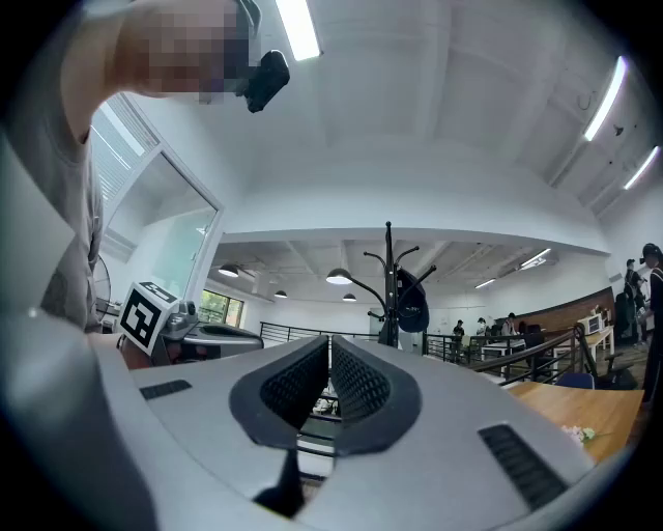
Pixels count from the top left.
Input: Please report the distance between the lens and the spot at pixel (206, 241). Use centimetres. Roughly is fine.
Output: 134 centimetres.
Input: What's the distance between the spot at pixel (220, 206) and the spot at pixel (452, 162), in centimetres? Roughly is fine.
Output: 294 centimetres.
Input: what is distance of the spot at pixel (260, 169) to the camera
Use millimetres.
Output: 2021 millimetres.
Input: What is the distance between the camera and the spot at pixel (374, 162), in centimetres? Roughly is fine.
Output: 171 centimetres.
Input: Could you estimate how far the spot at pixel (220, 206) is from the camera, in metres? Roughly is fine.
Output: 1.49 metres.
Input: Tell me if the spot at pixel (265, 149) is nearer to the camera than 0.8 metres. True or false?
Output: False.
